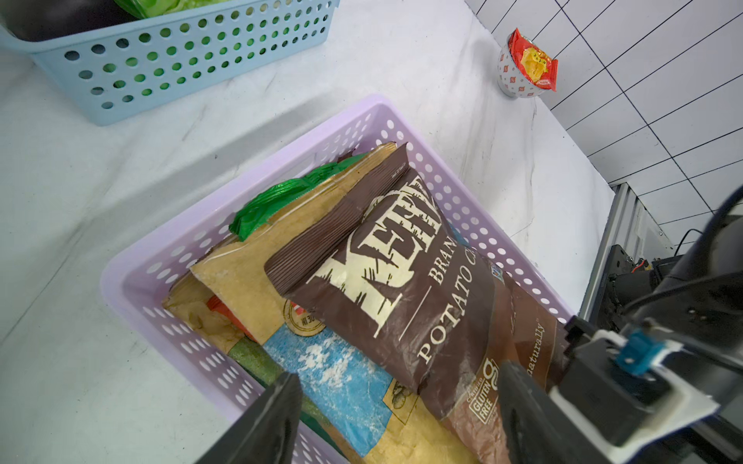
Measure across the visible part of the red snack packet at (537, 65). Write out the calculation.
Real size ≈ 11.0 cm
Edge pixels: (509, 43), (556, 80)
Size in the image = √((556 - 509)² + (80 - 43)²) = 60 px
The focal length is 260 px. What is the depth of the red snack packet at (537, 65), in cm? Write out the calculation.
Distance from the camera = focal length · real size / size in the image = 260 · 11.0 / 60 = 47.7 cm
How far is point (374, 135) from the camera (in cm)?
29.3
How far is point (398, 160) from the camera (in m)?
0.246
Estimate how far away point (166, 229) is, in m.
0.158
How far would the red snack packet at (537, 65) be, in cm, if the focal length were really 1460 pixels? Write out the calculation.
Distance from the camera = focal length · real size / size in the image = 1460 · 11.0 / 60 = 267.7 cm
